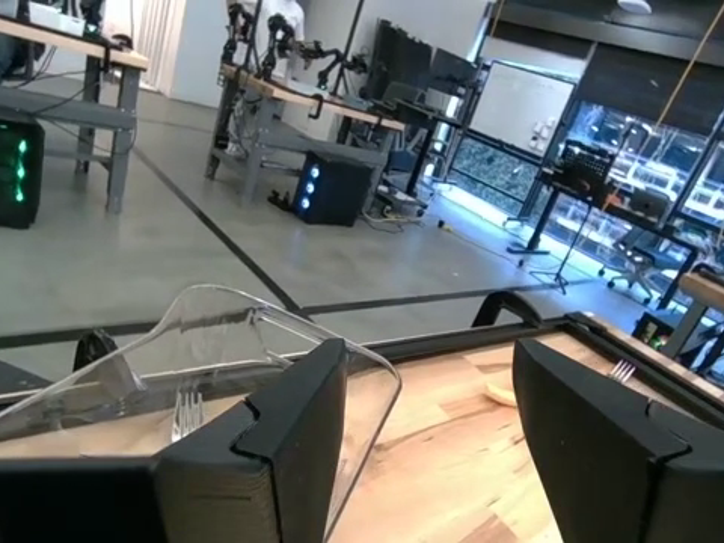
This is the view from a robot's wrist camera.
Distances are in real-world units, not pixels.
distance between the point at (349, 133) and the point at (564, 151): 5.2 ft
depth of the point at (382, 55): 11.3 ft
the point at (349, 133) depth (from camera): 11.8 ft
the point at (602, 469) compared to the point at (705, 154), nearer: the point at (602, 469)
